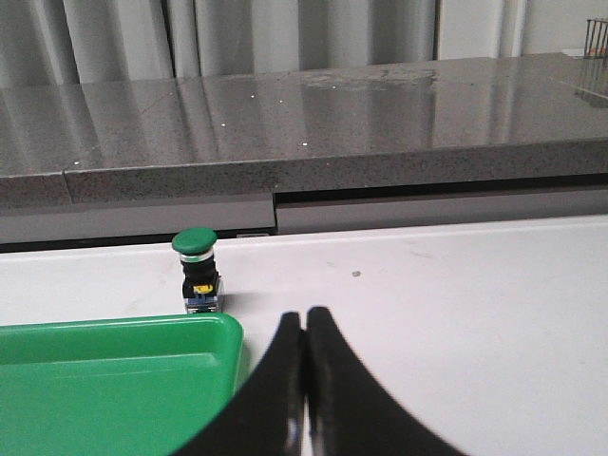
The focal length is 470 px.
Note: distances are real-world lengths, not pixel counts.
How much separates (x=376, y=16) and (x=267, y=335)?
86.9cm

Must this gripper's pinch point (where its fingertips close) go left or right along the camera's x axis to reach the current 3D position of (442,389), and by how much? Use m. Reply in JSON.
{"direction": "right", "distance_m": 0.099}

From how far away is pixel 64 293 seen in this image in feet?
1.573

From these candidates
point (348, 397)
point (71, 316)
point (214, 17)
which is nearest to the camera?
point (348, 397)

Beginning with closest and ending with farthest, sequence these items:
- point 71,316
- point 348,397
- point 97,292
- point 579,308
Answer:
point 348,397 → point 579,308 → point 71,316 → point 97,292

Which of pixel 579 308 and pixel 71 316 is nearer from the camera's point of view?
pixel 579 308

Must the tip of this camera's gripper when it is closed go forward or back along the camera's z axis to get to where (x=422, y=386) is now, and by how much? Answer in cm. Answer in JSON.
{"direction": "forward", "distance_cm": 22.7}

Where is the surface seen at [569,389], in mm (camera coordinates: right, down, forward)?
(190, 121, 333)

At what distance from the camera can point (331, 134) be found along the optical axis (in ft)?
1.941

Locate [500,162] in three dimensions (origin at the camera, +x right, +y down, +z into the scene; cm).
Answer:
(21.9, -5.9, 51.7)

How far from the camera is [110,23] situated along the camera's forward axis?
3.456ft

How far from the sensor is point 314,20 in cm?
105.1

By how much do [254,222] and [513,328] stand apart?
0.993 ft

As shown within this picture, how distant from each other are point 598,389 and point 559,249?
0.199 meters

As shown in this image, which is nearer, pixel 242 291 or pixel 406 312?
pixel 406 312

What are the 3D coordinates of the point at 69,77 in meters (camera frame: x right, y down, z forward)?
(-0.528, -0.319, 1.078)

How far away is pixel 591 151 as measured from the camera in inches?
20.20

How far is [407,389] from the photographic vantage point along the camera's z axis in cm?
34.0

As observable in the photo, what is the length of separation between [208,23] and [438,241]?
0.750 meters

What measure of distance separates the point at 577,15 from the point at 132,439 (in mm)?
1180

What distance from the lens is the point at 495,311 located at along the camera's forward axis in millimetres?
414

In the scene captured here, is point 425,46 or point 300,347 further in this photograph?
point 425,46

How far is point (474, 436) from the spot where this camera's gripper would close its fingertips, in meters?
0.242

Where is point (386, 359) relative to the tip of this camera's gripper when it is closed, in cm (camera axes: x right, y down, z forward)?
(6.4, 8.0, 25.2)

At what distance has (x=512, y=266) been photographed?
47.5 cm

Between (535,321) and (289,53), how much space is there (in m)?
0.834

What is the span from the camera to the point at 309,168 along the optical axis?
517 millimetres
